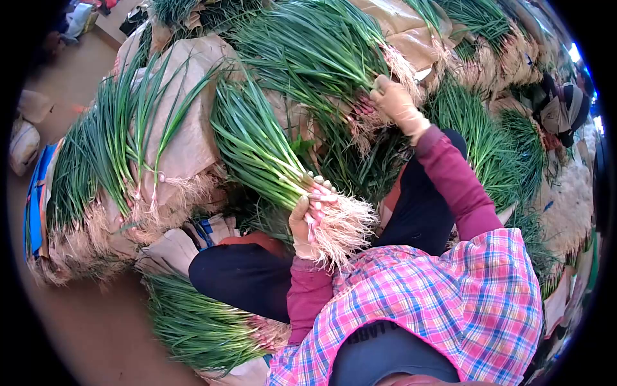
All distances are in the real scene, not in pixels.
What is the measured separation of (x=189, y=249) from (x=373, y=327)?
658 millimetres

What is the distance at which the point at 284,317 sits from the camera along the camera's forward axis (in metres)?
0.372

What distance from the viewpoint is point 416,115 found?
1.071ft

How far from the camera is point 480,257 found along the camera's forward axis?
181 millimetres

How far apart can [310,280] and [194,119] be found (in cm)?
51.5

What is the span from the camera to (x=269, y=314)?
35.9cm

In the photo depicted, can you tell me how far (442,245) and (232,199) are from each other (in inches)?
25.69

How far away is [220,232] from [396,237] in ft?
1.863

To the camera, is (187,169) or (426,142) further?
(187,169)

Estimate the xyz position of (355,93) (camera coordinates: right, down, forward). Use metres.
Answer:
(0.133, -0.267, 0.505)

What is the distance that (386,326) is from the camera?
0.204 metres

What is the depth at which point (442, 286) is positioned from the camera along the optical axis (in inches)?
7.91

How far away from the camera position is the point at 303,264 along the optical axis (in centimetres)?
37.3

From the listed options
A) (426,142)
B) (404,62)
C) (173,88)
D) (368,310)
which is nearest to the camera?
(368,310)

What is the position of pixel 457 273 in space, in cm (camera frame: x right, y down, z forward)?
(22.0, 12.7, 21.0)

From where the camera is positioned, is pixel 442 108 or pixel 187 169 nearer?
pixel 187 169

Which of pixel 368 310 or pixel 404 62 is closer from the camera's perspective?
pixel 368 310

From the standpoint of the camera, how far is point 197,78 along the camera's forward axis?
501 mm

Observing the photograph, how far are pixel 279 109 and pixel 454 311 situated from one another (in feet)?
1.985

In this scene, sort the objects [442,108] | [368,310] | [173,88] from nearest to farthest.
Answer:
1. [368,310]
2. [173,88]
3. [442,108]

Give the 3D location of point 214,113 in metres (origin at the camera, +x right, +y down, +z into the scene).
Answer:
(-0.306, -0.241, 0.561)

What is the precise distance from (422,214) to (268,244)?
43.4cm

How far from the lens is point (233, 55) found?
1.933 feet
